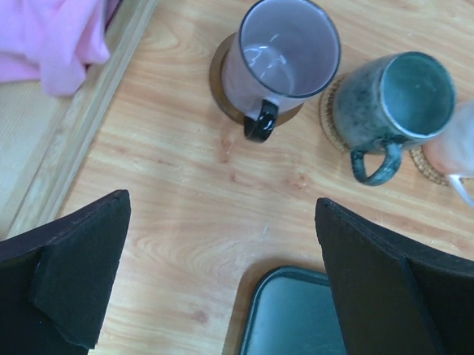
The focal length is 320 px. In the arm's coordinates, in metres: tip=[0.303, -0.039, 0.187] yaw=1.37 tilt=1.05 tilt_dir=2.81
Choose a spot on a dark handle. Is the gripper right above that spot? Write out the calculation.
Dark handle: at (258, 129)
Going straight down, the gripper lands at: (185, 208)
Error right in the picture ≈ 0.048 m
Error up in the picture ≈ 0.063 m
Picture right, in the arm's axes = (cos(yaw), sin(yaw)) = (cos(1.37), sin(1.37)) = (0.199, 0.980)
Picture up, in the arm's axes = (-sin(yaw), cos(yaw)) = (-0.980, 0.199)
Move = error right × picture right + error up × picture up = 0.048 × (0.199, 0.980) + 0.063 × (-0.980, 0.199) = (-0.052, 0.060) m
Goal = tip + move = (0.303, -0.039) + (-0.052, 0.060) = (0.251, 0.021) m
Distance to move = √((-0.052)² + 0.060²) = 0.079 m
Lined up (within 0.02 m)? 0.079 ≥ 0.02, so no
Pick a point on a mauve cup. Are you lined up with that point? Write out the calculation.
Mauve cup: at (284, 56)
Going straight down, the gripper lands at: (185, 208)
Error right in the picture ≈ 0.095 m
Error up in the picture ≈ 0.161 m
Picture right, in the arm's axes = (cos(yaw), sin(yaw)) = (cos(1.37), sin(1.37)) = (0.199, 0.980)
Picture up, in the arm's axes = (-sin(yaw), cos(yaw)) = (-0.980, 0.199)
Move = error right × picture right + error up × picture up = 0.095 × (0.199, 0.980) + 0.161 × (-0.980, 0.199) = (-0.139, 0.125) m
Goal = tip + move = (0.303, -0.039) + (-0.139, 0.125) = (0.164, 0.086) m
Distance to move = √((-0.139)² + 0.125²) = 0.187 m
Lined up (within 0.02 m)? 0.187 ≥ 0.02, so no
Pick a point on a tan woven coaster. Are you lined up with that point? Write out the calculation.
Tan woven coaster: at (421, 162)
Going straight down, the gripper lands at: (185, 208)
Error right in the picture ≈ 0.280 m
Error up in the picture ≈ 0.063 m
Picture right, in the arm's axes = (cos(yaw), sin(yaw)) = (cos(1.37), sin(1.37)) = (0.199, 0.980)
Picture up, in the arm's axes = (-sin(yaw), cos(yaw)) = (-0.980, 0.199)
Move = error right × picture right + error up × picture up = 0.280 × (0.199, 0.980) + 0.063 × (-0.980, 0.199) = (-0.006, 0.287) m
Goal = tip + move = (0.303, -0.039) + (-0.006, 0.287) = (0.297, 0.248) m
Distance to move = √((-0.006)² + 0.287²) = 0.287 m
Lined up (within 0.02 m)? 0.287 ≥ 0.02, so no
